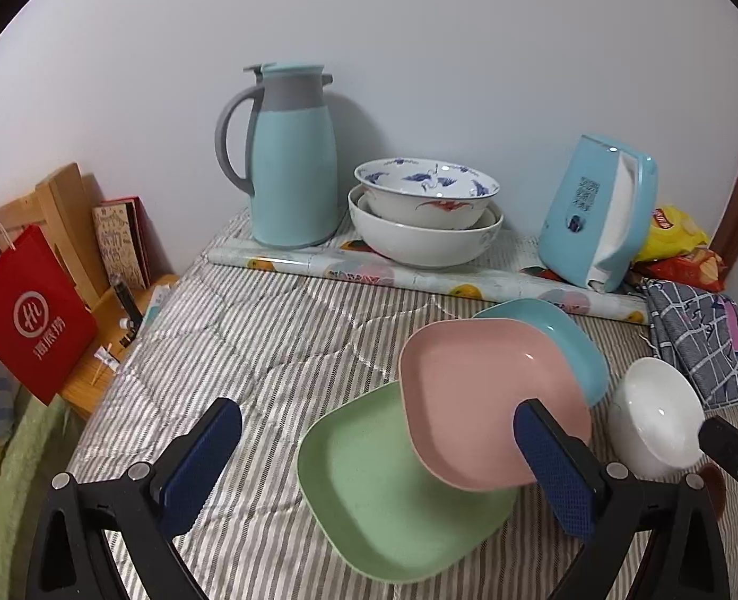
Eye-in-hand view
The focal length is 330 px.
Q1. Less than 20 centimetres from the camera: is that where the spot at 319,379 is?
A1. No.

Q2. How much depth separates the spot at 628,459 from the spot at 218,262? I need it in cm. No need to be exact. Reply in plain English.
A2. About 22 centimetres further away.

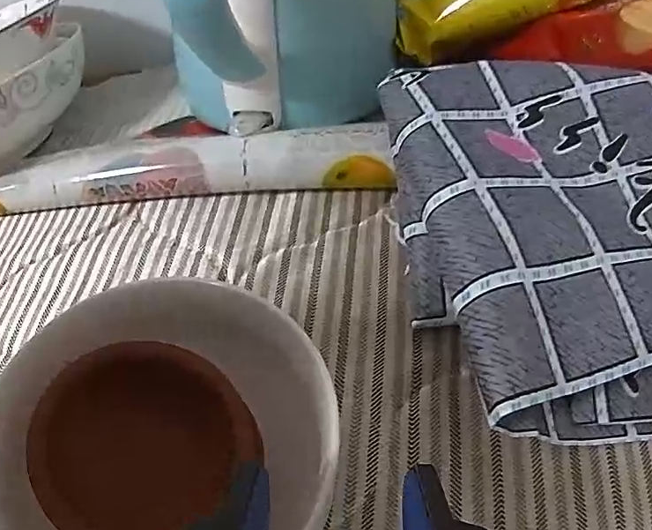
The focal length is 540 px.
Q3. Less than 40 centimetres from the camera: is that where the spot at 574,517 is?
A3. Yes.

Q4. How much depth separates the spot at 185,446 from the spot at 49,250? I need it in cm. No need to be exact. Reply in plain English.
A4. About 14 centimetres further away.

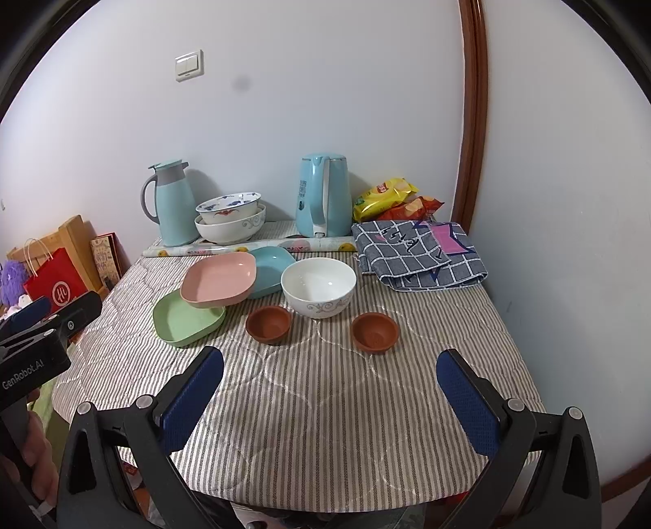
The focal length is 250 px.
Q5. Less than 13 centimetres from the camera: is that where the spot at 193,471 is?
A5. No.

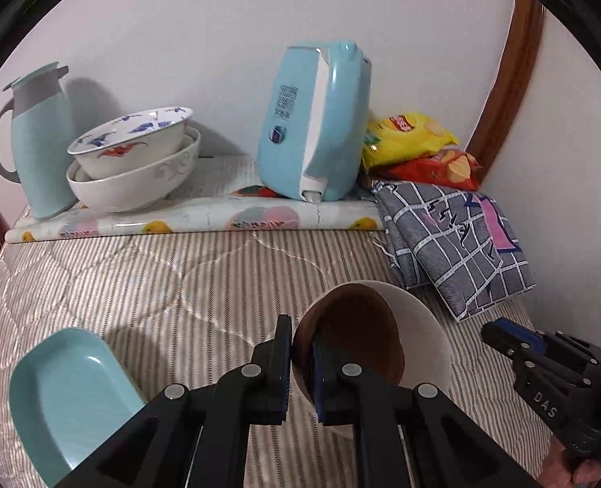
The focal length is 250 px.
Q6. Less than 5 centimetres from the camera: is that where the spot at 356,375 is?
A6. No.

